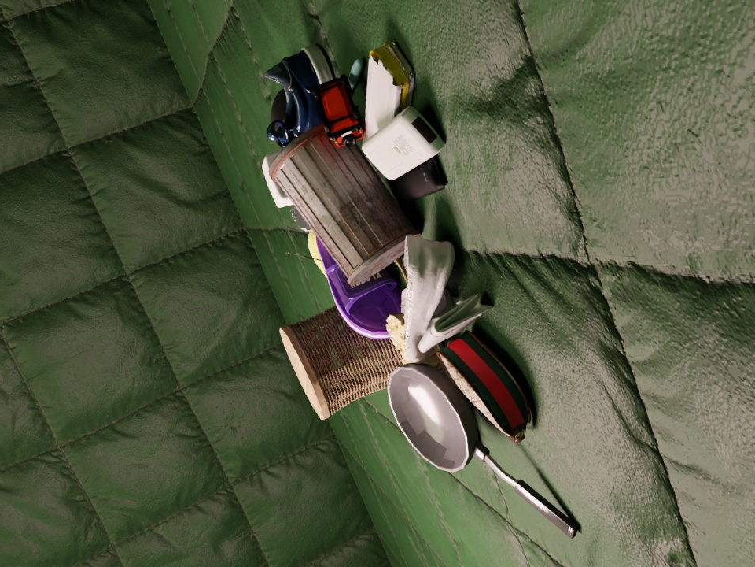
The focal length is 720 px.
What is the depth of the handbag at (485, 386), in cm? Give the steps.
Opposite edges: (445, 341), (523, 438)
Actual size across the view ≈ 16.5 cm
Apparent size = sqrt((523 - 445)^2 + (438 - 341)^2) = 124 px
Depth = focal length * actual size / apparent size = 720 * 16.5 / 124 = 95.8 cm
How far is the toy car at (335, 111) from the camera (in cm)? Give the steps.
Opposite edges: (329, 80), (352, 145)
Actual size across the view ≈ 9.0 cm
Apparent size = sqrt((352 - 329)^2 + (145 - 80)^2) = 69 px
Depth = focal length * actual size / apparent size = 720 * 9.0 / 69 = 93.9 cm
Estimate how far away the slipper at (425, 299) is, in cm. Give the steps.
Opposite edges: (420, 234), (417, 362)
Actual size across the view ≈ 17.6 cm
Apparent size = sqrt((420 - 417)^2 + (362 - 234)^2) = 128 px
Depth = focal length * actual size / apparent size = 720 * 17.6 / 128 = 99.0 cm
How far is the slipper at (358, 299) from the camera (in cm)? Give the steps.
Opposite edges: (314, 238), (388, 338)
Actual size across the view ≈ 21.1 cm
Apparent size = sqrt((388 - 314)^2 + (338 - 238)^2) = 124 px
Depth = focal length * actual size / apparent size = 720 * 21.1 / 124 = 122.5 cm
